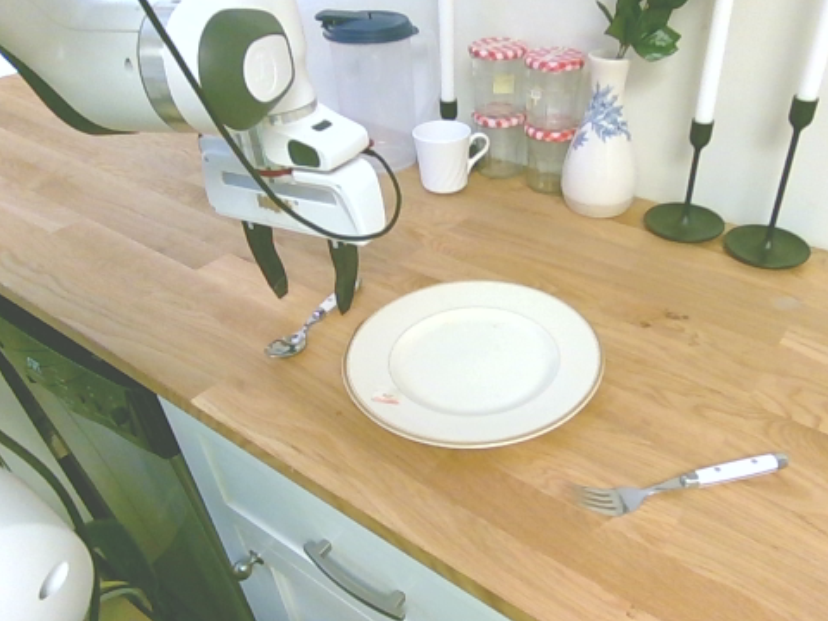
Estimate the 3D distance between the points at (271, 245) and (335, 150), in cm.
17.8
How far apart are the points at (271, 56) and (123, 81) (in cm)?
10.5
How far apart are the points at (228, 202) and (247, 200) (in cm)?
2.8
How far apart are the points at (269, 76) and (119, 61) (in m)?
0.100
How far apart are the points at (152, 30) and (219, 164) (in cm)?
20.1
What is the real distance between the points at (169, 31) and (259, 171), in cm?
17.0
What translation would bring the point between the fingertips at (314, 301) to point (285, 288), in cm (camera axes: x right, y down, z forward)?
-3.6, -1.4, 1.1
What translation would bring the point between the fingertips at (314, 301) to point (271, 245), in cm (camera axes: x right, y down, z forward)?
-3.9, -5.7, -2.5
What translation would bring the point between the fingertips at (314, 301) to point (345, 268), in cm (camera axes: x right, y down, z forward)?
4.8, -2.9, -5.9
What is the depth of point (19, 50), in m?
0.457
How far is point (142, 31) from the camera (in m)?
0.474
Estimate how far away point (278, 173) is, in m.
0.626
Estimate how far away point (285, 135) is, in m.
0.588
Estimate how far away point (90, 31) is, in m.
0.480
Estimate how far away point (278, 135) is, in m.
0.588
